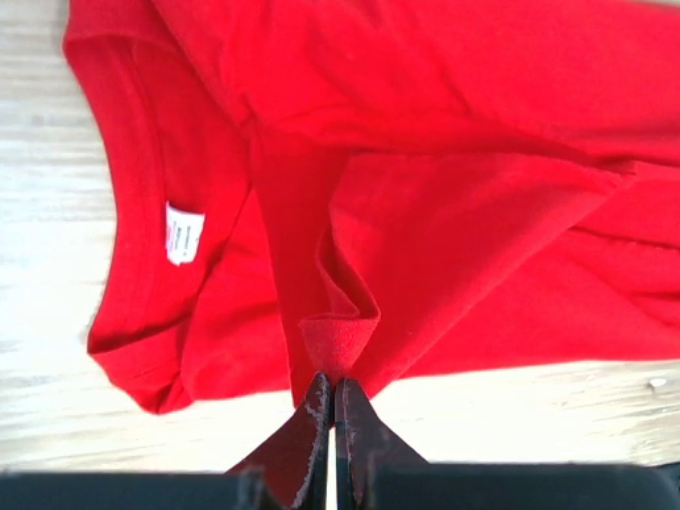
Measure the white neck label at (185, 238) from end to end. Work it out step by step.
Actual span ≈ 2.6 cm
Opposite edges: (185, 212), (185, 262)
Span in pixels = 262 − 212 = 50 px
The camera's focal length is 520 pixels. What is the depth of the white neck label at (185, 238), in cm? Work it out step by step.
Distance from the camera = focal length × actual span ÷ span in pixels = 520 × 2.6 ÷ 50 = 27.0 cm
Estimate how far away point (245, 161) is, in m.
0.268
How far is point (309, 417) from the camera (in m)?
0.106
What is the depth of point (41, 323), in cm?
27.5
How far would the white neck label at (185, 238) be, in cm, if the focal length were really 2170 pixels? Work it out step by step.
Distance from the camera = focal length × actual span ÷ span in pixels = 2170 × 2.6 ÷ 50 = 112.8 cm
